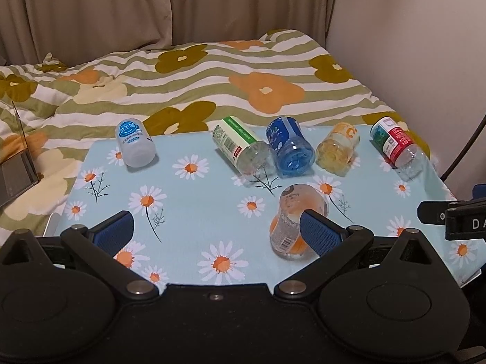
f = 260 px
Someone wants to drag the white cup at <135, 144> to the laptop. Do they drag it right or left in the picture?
Left.
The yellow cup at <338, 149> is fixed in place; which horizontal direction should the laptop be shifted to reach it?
Right.
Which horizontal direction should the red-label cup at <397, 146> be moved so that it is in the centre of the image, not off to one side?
Left.
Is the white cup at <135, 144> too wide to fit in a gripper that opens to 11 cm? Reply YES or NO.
NO.
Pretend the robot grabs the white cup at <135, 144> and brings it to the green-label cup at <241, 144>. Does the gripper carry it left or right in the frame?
Right.
